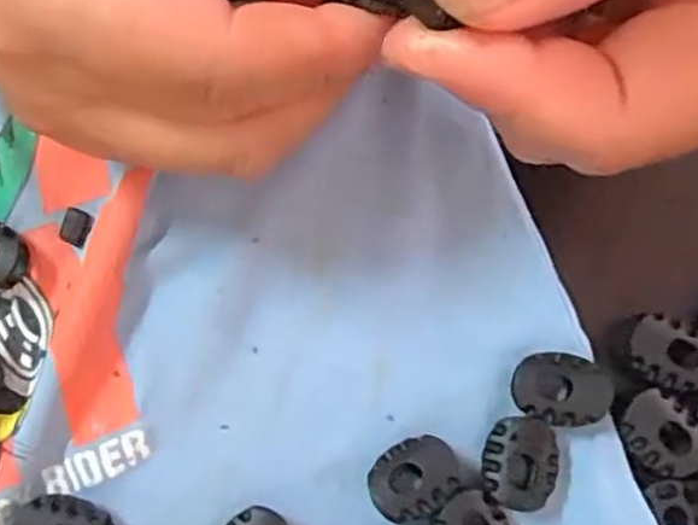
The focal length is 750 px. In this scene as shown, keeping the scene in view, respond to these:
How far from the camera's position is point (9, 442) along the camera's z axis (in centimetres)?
17.0

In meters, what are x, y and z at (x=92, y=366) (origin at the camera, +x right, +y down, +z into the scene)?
(-0.063, 0.026, 0.177)

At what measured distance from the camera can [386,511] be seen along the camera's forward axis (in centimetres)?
18.1

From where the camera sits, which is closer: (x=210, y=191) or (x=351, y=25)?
(x=351, y=25)

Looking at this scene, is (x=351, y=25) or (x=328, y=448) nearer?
(x=351, y=25)

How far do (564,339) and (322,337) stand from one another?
5.9 cm

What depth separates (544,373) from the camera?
191 millimetres

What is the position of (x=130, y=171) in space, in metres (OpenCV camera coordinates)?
(-0.056, -0.023, 0.187)

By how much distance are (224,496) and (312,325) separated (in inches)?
1.88

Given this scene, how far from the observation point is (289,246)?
0.194m

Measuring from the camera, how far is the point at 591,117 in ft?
0.419

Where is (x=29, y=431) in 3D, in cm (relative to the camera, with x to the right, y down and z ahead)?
(-7.6, 4.0, 17.0)

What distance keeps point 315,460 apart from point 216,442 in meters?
0.025

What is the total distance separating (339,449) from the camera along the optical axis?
0.186 metres

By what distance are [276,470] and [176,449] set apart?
2.5 centimetres

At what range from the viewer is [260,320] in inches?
7.50

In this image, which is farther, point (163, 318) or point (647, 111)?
point (163, 318)

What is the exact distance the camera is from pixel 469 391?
0.193 m

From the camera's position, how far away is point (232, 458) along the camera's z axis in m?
0.182

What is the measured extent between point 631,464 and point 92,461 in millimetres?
129
